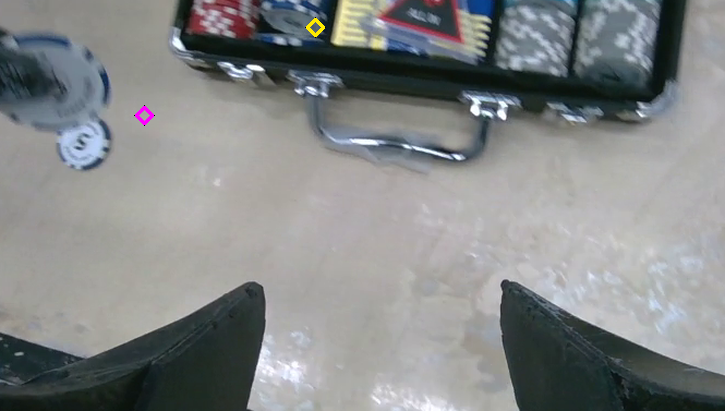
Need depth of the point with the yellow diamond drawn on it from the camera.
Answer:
about 0.293 m
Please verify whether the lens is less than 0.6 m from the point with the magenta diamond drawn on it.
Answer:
yep
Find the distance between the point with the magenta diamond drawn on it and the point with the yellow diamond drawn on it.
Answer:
about 0.139 m
